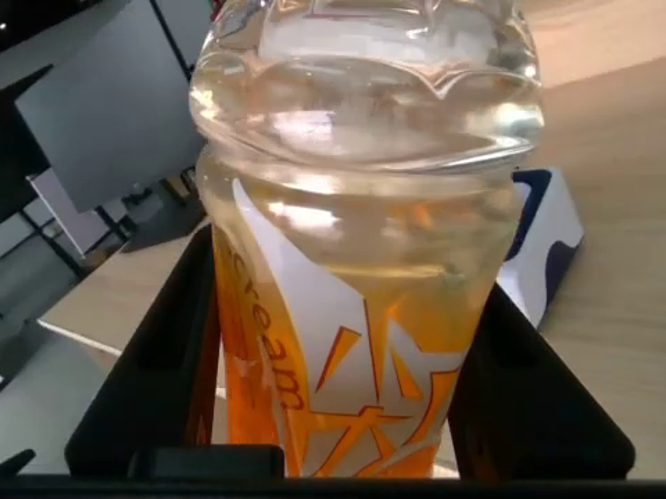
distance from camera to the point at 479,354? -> Approx. 87 millimetres.
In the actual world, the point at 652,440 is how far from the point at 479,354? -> Approx. 222 millimetres.
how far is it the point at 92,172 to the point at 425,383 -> Approx. 1187 millimetres.
